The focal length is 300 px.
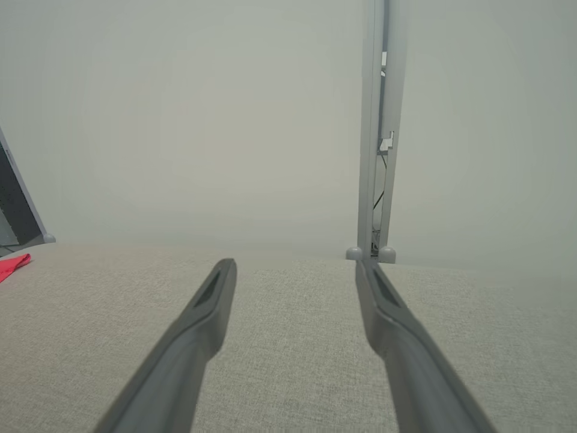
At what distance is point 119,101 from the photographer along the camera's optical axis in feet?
2.38

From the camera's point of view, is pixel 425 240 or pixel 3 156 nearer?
pixel 425 240

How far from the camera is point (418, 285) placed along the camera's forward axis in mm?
351

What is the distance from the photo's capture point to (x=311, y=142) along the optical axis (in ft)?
2.16

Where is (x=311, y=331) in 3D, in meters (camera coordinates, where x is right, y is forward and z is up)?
(0.022, 0.282, -0.113)

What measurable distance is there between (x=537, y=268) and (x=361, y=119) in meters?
0.51

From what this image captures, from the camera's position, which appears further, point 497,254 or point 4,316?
point 497,254

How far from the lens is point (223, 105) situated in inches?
26.53

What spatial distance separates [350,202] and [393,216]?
0.345ft

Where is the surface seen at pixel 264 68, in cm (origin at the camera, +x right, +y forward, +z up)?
(-5.0, 62.6, 29.9)

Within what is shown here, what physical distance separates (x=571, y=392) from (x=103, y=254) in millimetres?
610

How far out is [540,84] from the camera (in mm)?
517

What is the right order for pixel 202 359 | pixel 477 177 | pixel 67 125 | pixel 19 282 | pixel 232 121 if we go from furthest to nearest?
pixel 67 125 → pixel 232 121 → pixel 477 177 → pixel 19 282 → pixel 202 359

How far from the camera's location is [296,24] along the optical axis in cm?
58.4

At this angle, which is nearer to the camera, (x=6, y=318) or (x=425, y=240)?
(x=6, y=318)

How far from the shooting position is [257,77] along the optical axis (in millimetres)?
635

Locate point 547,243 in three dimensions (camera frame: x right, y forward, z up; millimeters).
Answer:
(549, 606, -56)

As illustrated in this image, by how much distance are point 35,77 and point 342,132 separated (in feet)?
2.54

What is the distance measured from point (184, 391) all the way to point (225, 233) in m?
0.75

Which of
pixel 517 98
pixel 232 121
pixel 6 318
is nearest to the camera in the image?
pixel 6 318

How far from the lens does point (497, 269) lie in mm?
655

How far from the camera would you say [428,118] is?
588 millimetres

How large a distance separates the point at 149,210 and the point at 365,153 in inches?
23.34
